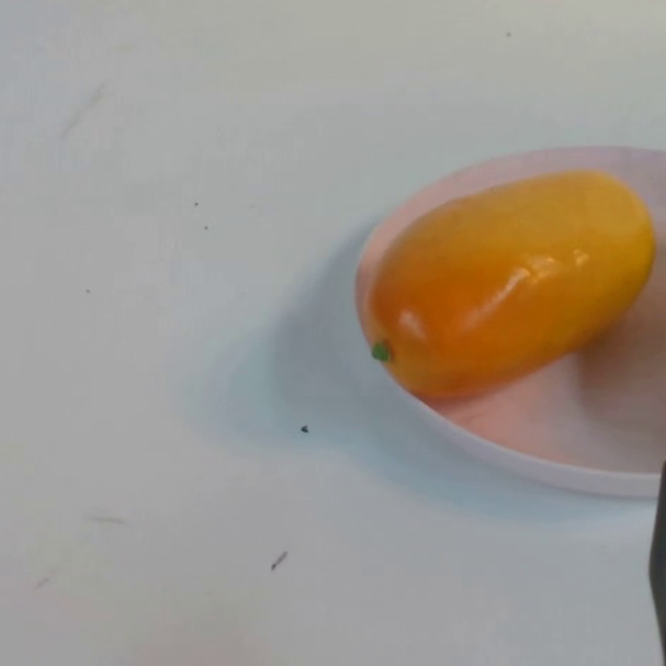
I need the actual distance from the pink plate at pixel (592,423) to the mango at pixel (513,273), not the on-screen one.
6.1 centimeters.

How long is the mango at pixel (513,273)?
10.3 centimeters.

